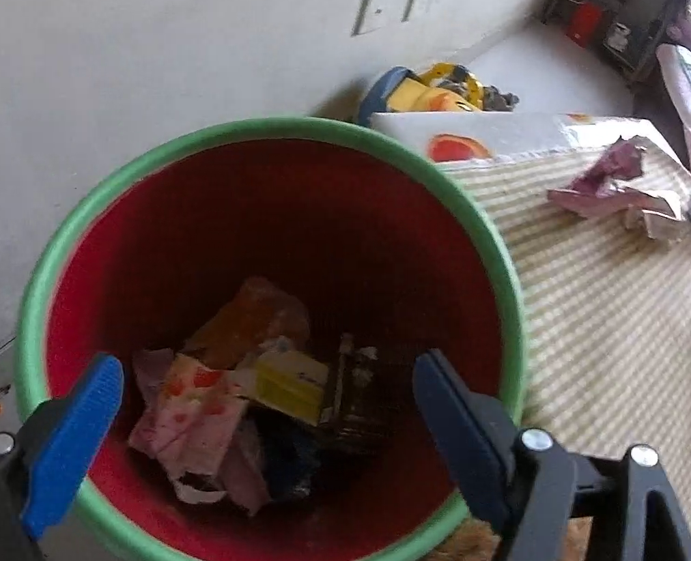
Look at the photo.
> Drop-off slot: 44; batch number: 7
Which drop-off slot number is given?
The drop-off slot is 44.
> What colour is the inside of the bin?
The inside of the bin is red.
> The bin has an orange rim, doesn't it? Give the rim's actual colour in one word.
Green
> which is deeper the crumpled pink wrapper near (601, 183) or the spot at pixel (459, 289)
the crumpled pink wrapper near (601, 183)
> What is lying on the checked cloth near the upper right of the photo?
It is a crumpled piece of wrapper.
